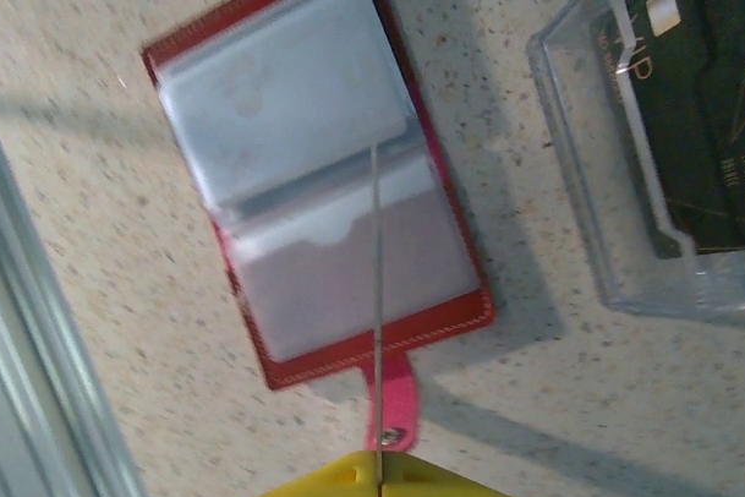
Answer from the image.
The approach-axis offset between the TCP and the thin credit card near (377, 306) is 10.4 centimeters.
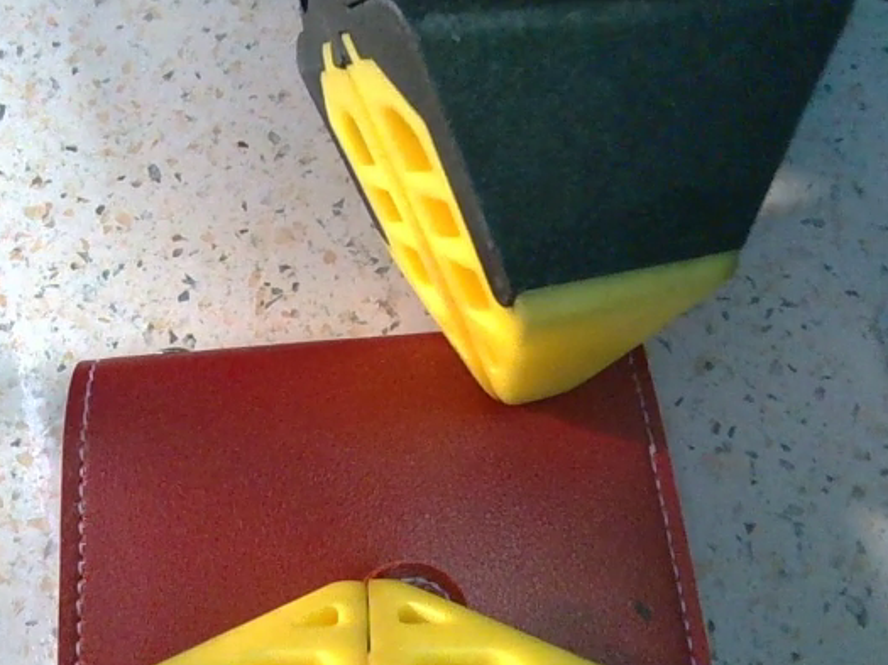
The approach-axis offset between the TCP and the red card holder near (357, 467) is 3.3 centimeters.
